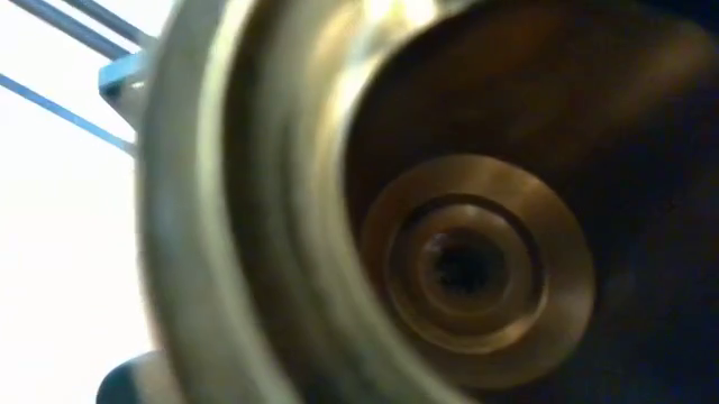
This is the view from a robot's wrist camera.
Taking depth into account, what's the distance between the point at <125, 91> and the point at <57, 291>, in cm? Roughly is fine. Somewhere around 32 cm.
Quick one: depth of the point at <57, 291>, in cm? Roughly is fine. 36 cm.
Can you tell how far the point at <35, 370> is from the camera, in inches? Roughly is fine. It's roughly 13 in from the lens.
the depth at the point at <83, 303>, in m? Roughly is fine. Around 0.37 m.
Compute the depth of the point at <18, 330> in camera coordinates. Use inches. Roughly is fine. Close to 13 in.
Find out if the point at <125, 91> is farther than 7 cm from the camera yes
